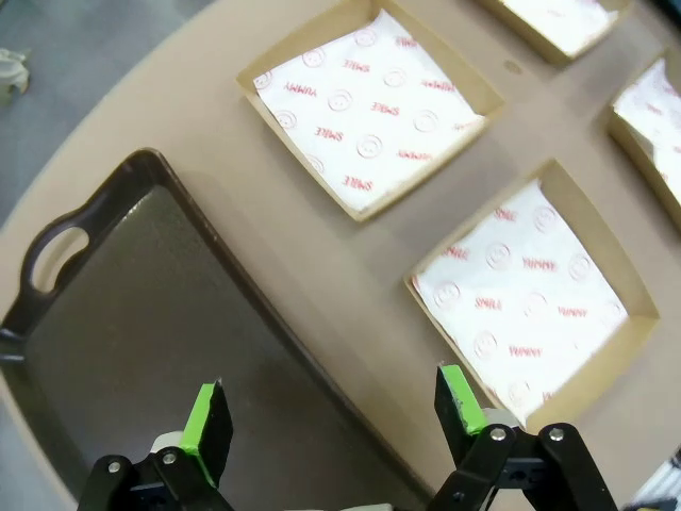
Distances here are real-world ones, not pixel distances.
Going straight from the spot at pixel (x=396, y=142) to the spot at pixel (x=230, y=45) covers 17.2cm.
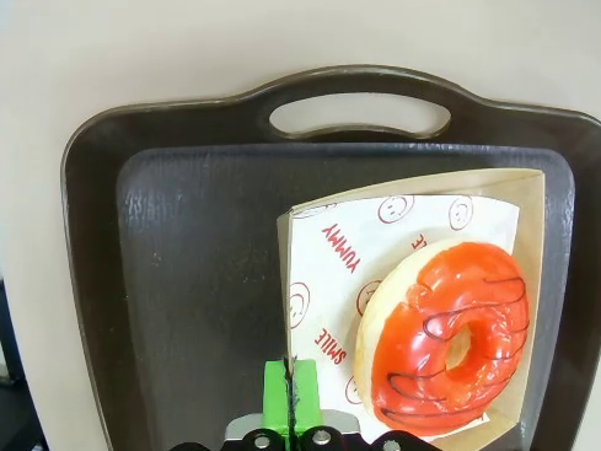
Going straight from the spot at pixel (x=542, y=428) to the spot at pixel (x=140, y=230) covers 27.7cm.
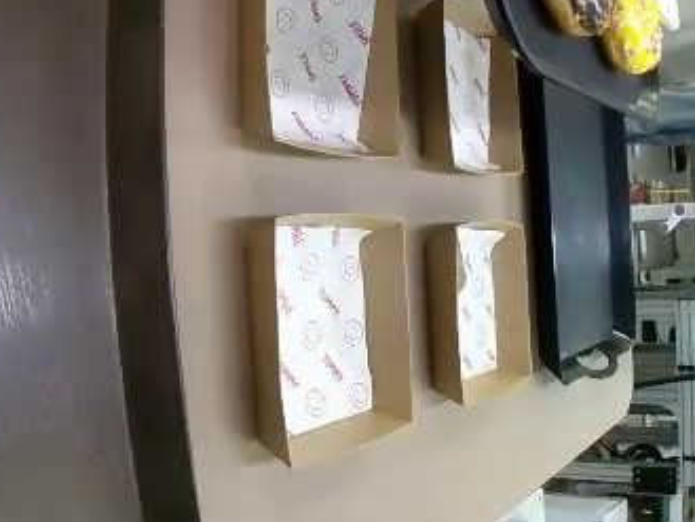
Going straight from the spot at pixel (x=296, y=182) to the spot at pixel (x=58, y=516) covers 25.9cm.
